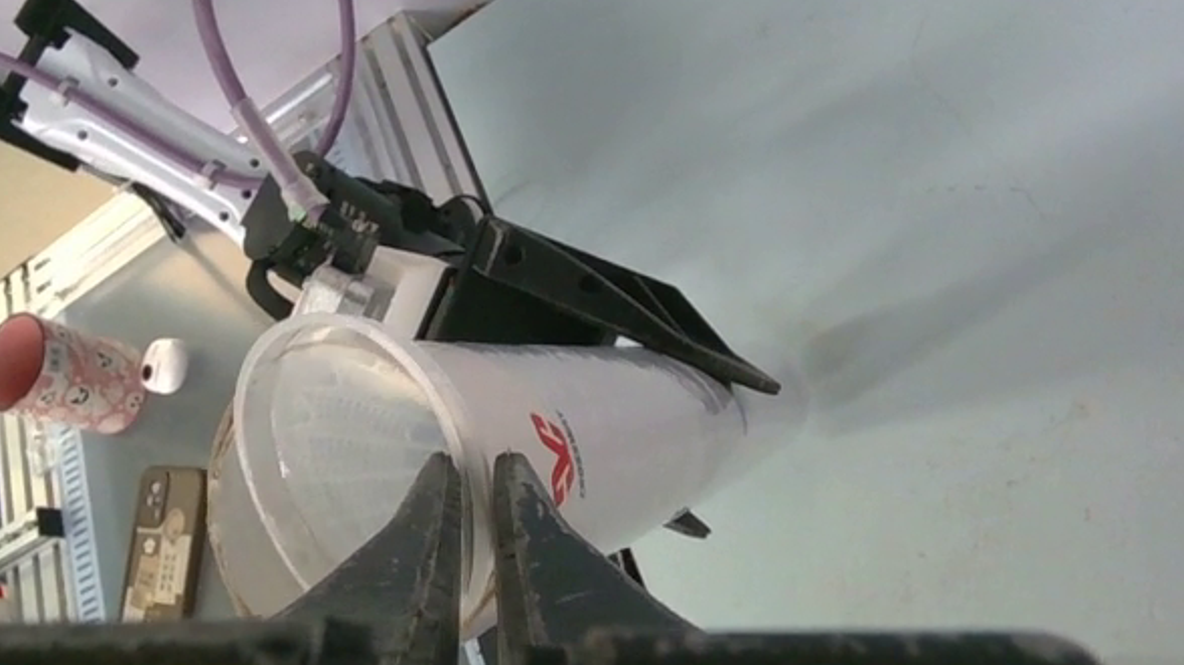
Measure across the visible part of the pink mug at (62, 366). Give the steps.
Real span: about 8.1 cm
Endpoints: (46, 421), (74, 330)
Apparent span = sqrt((74 - 46)^2 + (421 - 330)^2) = 95 px
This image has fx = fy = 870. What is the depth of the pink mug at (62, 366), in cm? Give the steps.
Depth = focal length * real span / apparent span = 870 * 8.1 / 95 = 74.2 cm
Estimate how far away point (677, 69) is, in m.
0.647
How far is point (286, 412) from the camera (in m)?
0.168
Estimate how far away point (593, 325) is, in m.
0.352
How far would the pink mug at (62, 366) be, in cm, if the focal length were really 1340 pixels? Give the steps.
Depth = focal length * real span / apparent span = 1340 * 8.1 / 95 = 114.3 cm
